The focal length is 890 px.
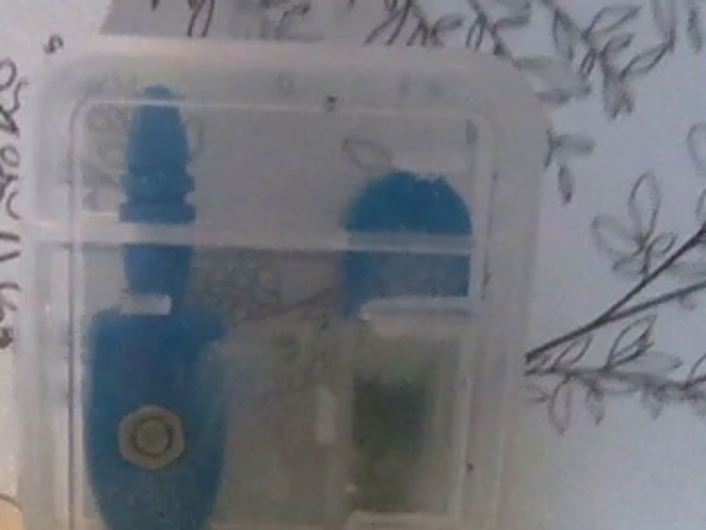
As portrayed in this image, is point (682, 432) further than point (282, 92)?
Yes

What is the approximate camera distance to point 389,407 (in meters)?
0.07

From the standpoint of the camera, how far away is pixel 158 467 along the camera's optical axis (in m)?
0.07

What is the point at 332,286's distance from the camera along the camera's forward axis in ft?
0.24

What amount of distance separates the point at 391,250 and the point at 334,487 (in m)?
0.02

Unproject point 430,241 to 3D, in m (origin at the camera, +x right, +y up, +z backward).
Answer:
(0.006, 0.002, -0.075)

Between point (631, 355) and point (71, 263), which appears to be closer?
point (71, 263)

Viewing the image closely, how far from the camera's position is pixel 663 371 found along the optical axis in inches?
3.60

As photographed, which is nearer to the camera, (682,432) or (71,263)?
(71,263)

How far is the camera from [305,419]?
7.3 cm

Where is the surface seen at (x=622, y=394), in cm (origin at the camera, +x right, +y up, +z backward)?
(2.6, -1.3, -9.1)

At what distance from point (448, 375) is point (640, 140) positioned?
0.102 ft

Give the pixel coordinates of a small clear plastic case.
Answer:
(261, 446)

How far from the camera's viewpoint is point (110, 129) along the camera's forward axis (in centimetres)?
7.0

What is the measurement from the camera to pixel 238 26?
8.3cm

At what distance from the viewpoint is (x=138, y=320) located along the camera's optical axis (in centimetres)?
7.1
